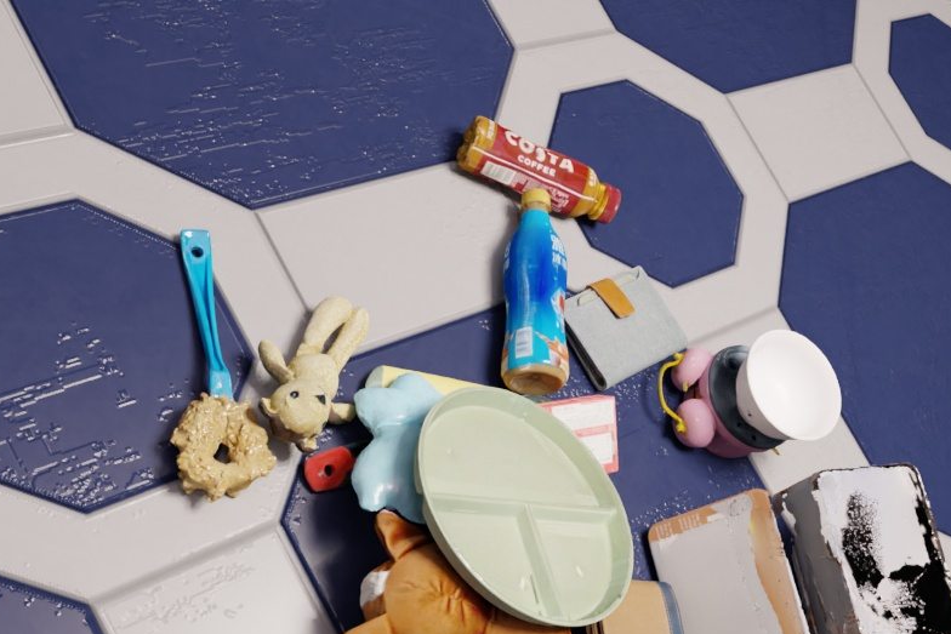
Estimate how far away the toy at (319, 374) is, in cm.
95.9
